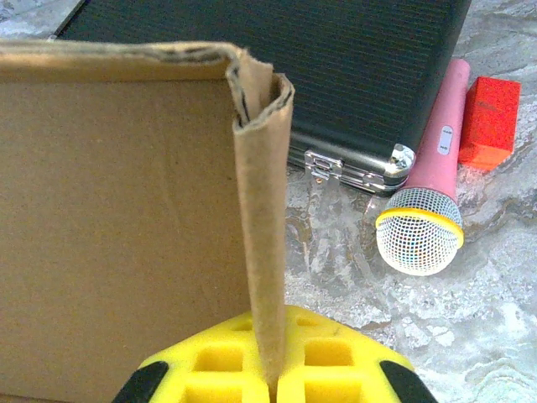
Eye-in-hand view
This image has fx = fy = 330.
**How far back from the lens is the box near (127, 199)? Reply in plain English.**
Looks like 8.7 centimetres.

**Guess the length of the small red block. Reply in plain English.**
Somewhere around 6.6 centimetres.

